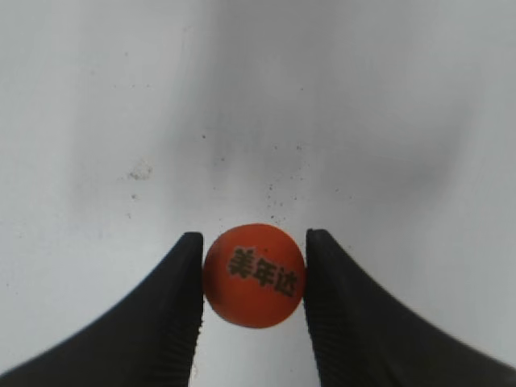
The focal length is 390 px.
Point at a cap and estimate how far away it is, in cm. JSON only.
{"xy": [254, 275], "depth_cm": 10.4}
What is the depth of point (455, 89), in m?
0.143
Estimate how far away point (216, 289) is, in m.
0.106
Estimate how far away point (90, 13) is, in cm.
13.1
